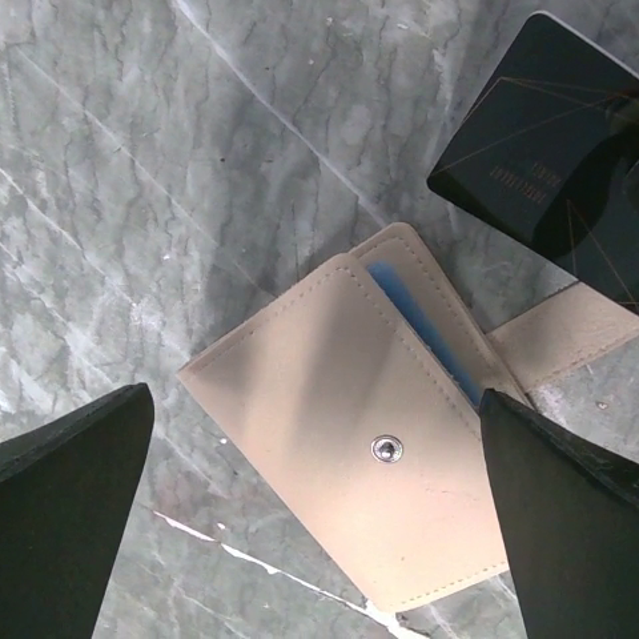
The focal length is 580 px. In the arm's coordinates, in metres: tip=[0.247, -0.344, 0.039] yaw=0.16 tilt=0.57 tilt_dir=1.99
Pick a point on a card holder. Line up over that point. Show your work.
Card holder: pixel (322, 380)
Spot straight below the gripper: (325, 370)
Error right in the image ≈ -0.002 m
Error up in the image ≈ -0.004 m
Image right, in the arm's axes = (cos(yaw), sin(yaw)) = (cos(0.16), sin(0.16)) = (0.987, 0.159)
Image up, in the arm's axes = (-sin(yaw), cos(yaw)) = (-0.159, 0.987)
Move = error right × image right + error up × image up = -0.002 × (0.987, 0.159) + (-0.004) × (-0.159, 0.987) = (-0.001, -0.004) m
Target = tip + move = (0.247, -0.344) + (-0.001, -0.004) = (0.246, -0.348) m
Distance to move = √((-0.001)² + (-0.004)²) = 0.004 m
Lined up to begin with (within 0.02 m)? 0.004 < 0.02, so yes
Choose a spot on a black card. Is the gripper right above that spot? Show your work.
Black card: pixel (566, 119)
Spot straight below the gripper: (325, 370)
Error right in the image ≈ 0.054 m
Error up in the image ≈ 0.066 m
Image right, in the arm's axes = (cos(yaw), sin(yaw)) = (cos(0.16), sin(0.16)) = (0.987, 0.159)
Image up, in the arm's axes = (-sin(yaw), cos(yaw)) = (-0.159, 0.987)
Move = error right × image right + error up × image up = 0.054 × (0.987, 0.159) + 0.066 × (-0.159, 0.987) = (0.043, 0.074) m
Target = tip + move = (0.247, -0.344) + (0.043, 0.074) = (0.290, -0.270) m
Distance to move = √(0.043² + 0.074²) = 0.086 m
Lined up (within 0.02 m)? 0.086 ≥ 0.02, so no
